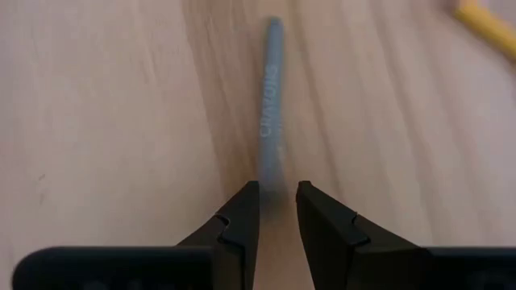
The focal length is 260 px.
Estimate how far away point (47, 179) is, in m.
0.12
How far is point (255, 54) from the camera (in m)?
0.12
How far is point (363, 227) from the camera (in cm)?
6.7
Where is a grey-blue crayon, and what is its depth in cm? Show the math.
Pixel: (269, 169)
Edge pixels: (270, 192), (272, 19)
Size in the image = sqrt((272 - 270)^2 + (192 - 19)^2) = 173 px
Actual size ≈ 8.1 cm
Distance = focal length * actual size / size in the image = 260 * 8.1 / 173 = 12.2 cm
